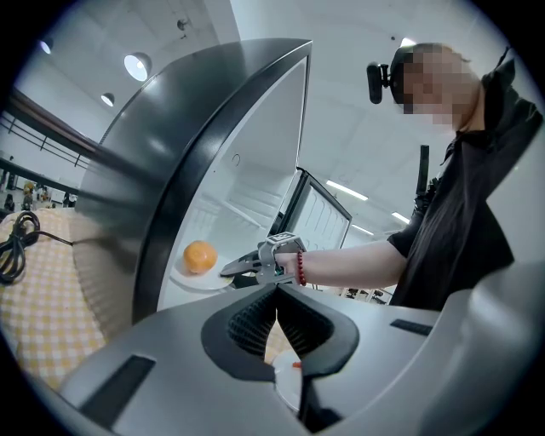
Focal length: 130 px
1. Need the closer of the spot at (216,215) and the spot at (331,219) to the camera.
spot at (216,215)
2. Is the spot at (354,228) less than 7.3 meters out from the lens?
yes
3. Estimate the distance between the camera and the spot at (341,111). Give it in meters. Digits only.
1.98
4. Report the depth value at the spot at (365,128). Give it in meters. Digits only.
2.05
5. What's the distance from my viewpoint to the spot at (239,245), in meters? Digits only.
0.44
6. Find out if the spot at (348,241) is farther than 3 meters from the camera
yes
